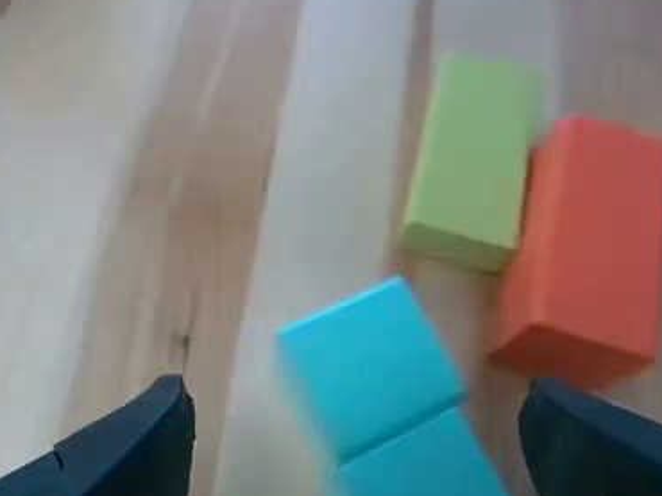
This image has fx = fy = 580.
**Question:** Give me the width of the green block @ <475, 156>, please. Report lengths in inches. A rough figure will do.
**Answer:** 1

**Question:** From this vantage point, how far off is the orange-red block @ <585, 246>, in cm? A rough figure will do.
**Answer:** 14

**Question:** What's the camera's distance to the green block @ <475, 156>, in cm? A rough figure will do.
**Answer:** 16

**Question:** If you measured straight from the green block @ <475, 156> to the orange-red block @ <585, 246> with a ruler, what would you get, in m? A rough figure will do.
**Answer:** 0.04

